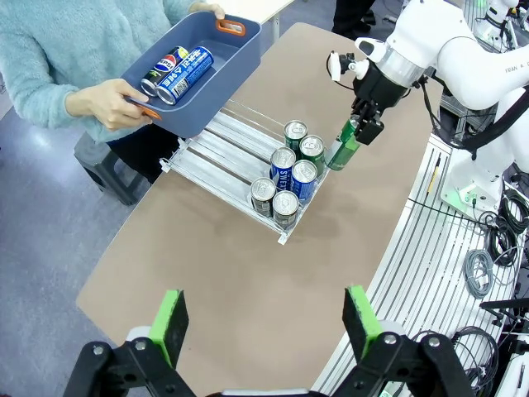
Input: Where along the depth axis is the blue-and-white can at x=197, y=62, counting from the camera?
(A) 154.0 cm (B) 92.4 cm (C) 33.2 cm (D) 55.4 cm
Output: (D) 55.4 cm
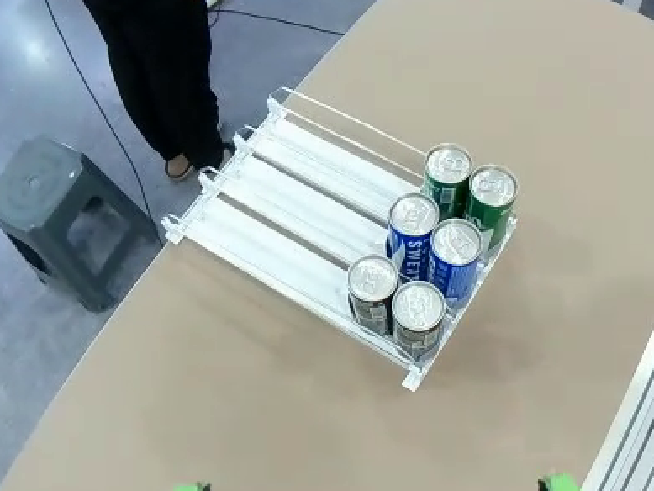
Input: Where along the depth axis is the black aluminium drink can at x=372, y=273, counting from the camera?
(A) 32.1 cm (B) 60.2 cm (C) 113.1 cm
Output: (B) 60.2 cm
